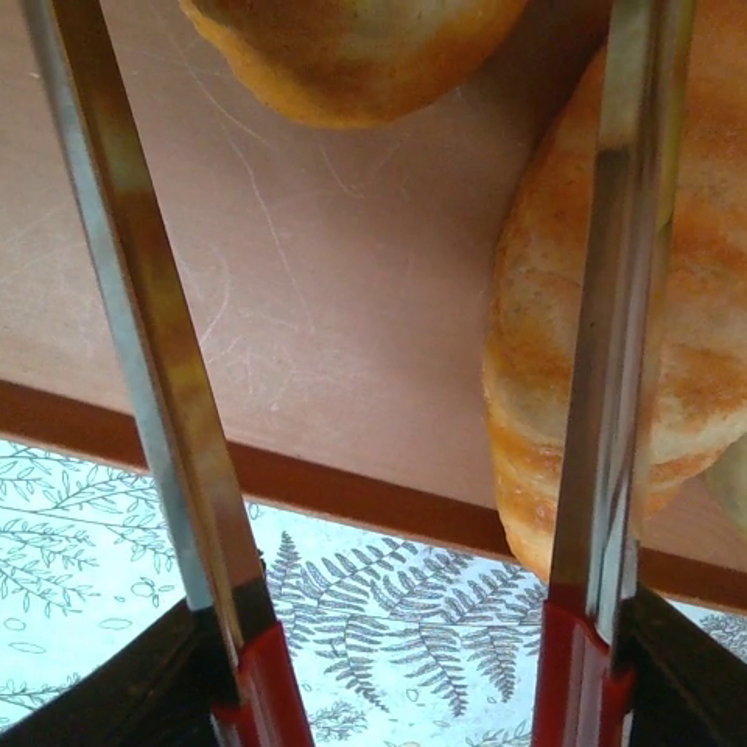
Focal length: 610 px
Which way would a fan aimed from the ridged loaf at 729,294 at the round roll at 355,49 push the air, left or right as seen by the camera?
left
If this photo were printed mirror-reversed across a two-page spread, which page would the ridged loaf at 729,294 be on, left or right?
left
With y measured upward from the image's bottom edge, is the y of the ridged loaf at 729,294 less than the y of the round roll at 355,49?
yes
